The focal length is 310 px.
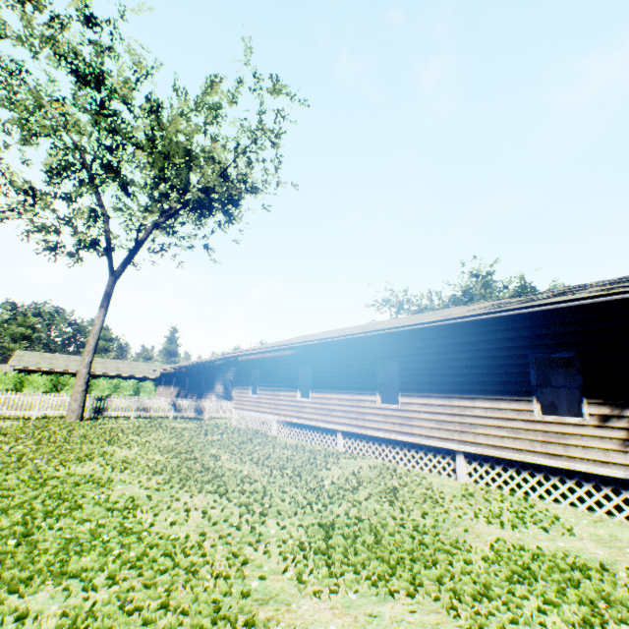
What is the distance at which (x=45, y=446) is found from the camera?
10422mm

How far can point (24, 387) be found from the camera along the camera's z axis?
3597 centimetres

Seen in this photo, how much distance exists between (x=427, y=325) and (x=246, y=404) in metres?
13.6

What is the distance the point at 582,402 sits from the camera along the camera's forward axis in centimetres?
715

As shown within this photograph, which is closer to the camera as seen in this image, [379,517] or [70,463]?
[379,517]

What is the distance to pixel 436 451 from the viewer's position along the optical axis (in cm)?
959

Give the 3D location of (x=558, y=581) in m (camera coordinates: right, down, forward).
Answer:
(3.02, 3.30, 3.89)

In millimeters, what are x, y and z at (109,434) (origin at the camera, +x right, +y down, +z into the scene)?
(-8603, 5054, 13203)

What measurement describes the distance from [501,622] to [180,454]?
31.4 ft

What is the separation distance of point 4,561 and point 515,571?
20.6 ft

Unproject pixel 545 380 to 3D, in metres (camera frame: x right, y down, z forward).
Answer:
(11.77, 3.37, 15.99)

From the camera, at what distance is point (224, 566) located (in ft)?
13.1

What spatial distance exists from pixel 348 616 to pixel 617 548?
4987 millimetres

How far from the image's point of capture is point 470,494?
750 centimetres

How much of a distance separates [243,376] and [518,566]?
698 inches

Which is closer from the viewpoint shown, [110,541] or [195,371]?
[110,541]

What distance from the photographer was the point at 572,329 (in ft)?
24.7

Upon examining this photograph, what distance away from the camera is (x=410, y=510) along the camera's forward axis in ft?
20.6

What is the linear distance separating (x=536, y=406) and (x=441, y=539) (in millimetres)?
4592

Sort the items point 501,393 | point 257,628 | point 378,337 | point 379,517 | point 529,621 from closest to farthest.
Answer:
point 257,628, point 529,621, point 379,517, point 501,393, point 378,337

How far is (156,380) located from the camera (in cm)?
4794

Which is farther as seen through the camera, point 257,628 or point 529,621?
point 529,621

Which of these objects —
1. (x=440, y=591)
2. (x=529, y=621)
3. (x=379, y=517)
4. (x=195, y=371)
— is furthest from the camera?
(x=195, y=371)
